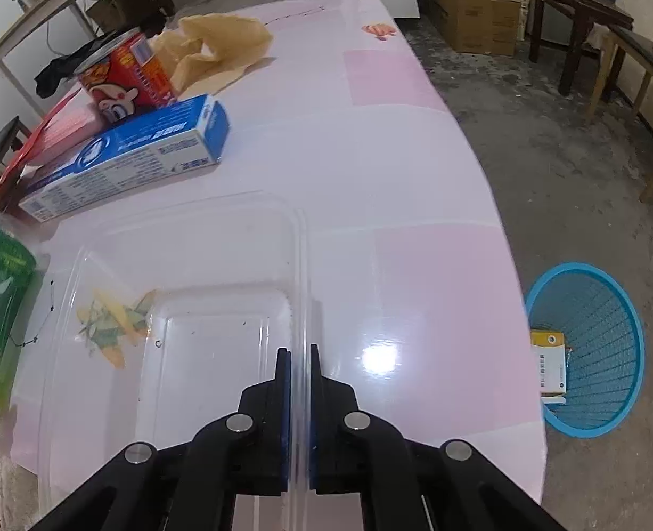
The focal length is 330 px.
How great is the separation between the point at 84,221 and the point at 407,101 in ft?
0.850

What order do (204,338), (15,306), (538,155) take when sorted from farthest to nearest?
1. (538,155)
2. (15,306)
3. (204,338)

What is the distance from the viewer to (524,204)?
709 millimetres

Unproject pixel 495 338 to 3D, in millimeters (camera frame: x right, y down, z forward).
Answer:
(74, 31, 127)

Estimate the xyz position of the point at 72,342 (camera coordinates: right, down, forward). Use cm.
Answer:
(-15.5, 4.6, 15.4)

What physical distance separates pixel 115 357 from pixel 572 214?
3.095 ft

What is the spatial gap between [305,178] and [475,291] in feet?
0.360

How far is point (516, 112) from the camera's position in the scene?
873 mm

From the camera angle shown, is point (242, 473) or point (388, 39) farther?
point (388, 39)

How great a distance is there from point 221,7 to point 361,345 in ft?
4.335

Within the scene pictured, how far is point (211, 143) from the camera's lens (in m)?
0.191

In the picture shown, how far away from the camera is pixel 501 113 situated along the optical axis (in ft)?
2.874

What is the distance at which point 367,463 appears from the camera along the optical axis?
65 millimetres

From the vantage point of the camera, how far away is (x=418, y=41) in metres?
1.154

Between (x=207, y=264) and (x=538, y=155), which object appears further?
(x=538, y=155)

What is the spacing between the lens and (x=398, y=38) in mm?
268

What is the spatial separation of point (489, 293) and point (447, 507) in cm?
10.3

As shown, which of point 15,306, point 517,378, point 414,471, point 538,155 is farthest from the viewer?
point 538,155

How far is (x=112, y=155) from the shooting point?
0.180 m

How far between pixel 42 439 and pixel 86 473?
0.157ft

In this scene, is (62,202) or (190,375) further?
(62,202)

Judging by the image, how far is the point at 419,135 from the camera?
19.0 cm

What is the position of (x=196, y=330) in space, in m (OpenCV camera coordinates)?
(-0.062, 0.031, 0.147)
